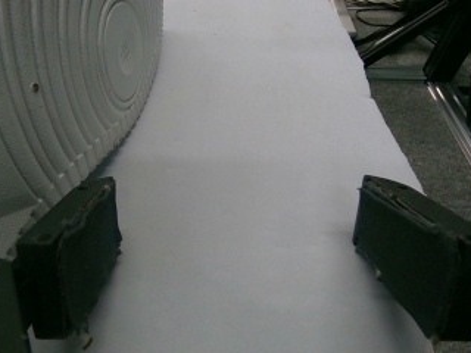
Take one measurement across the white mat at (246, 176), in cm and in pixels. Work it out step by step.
Real span: about 10.6 cm
Endpoints: (115, 176), (415, 176)
Span in pixels = 415 - 115 = 300 px
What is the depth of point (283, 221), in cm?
10.9
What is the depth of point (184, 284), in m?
0.097
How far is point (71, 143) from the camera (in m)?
0.100
